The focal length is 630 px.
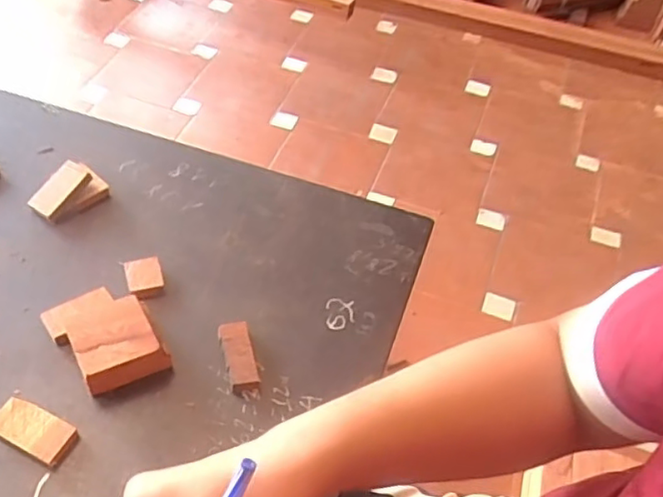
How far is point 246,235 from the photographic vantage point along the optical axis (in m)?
0.550

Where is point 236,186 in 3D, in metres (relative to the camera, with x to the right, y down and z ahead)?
(-0.090, -0.054, 0.586)

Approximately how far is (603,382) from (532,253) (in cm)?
150.7

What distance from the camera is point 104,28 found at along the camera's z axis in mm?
2613

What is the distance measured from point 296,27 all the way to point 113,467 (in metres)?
2.292

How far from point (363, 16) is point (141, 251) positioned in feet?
7.290

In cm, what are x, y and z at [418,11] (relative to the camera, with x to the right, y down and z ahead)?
(29.6, -86.0, 261.0)

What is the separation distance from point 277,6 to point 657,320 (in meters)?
2.282

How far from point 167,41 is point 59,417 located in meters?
2.204

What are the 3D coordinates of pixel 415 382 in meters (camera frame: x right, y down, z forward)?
(0.048, 0.081, 0.373)

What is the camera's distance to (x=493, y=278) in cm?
176.5

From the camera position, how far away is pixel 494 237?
1865mm

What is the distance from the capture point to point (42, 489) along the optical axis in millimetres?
367

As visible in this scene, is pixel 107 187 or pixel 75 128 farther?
pixel 75 128

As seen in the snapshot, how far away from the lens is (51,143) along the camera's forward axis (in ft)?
1.941

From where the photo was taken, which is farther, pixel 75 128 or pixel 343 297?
pixel 75 128

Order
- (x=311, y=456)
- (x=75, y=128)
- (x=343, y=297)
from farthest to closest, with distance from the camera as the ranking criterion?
1. (x=75, y=128)
2. (x=343, y=297)
3. (x=311, y=456)

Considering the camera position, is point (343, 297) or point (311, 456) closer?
point (311, 456)

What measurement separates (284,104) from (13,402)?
1880 millimetres

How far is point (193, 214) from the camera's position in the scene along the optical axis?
1.834 feet

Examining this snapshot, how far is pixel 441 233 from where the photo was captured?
1.850 metres

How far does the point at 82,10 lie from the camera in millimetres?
2572

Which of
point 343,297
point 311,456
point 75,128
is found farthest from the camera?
point 75,128
